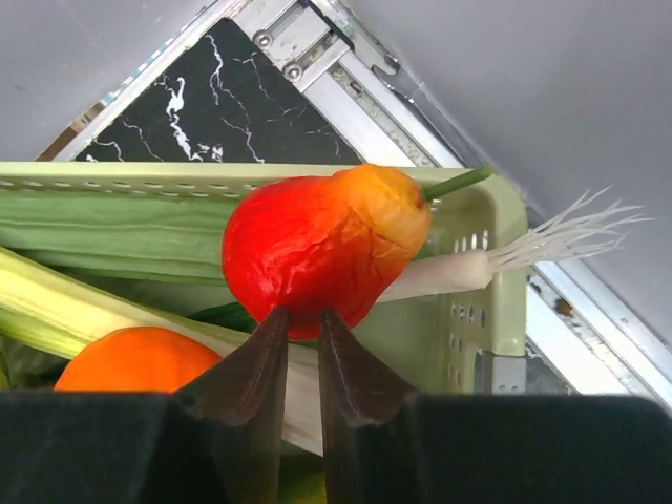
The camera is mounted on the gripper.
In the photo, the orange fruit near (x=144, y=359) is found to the left of the gripper.
